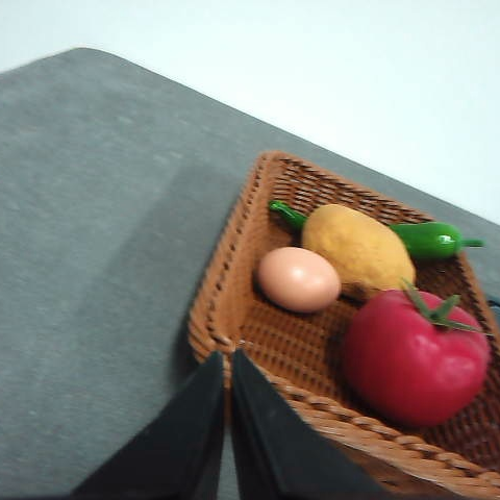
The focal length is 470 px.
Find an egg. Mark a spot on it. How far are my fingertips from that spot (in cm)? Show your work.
Where the fingertips would meet: pixel (231, 364), depth ≈ 12.3 cm
Egg: pixel (298, 278), depth ≈ 31.1 cm
Ahead = object depth - fingertip depth = 31.1 - 12.3 = 18.8 cm
Right of the fingertips ≈ 4.6 cm
Down from the fingertips ≈ -1.1 cm
Distance = √(ahead² + right² + down²) = √(18.8² + 4.6² + (-1.1)²) = 19.4 cm
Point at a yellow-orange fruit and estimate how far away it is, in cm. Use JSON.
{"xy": [358, 250], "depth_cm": 34.2}
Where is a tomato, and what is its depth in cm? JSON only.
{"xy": [414, 356], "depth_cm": 24.5}
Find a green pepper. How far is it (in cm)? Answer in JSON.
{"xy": [427, 241], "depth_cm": 39.2}
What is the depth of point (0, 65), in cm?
70.6
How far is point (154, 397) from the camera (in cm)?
24.7
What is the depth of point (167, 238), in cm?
36.7
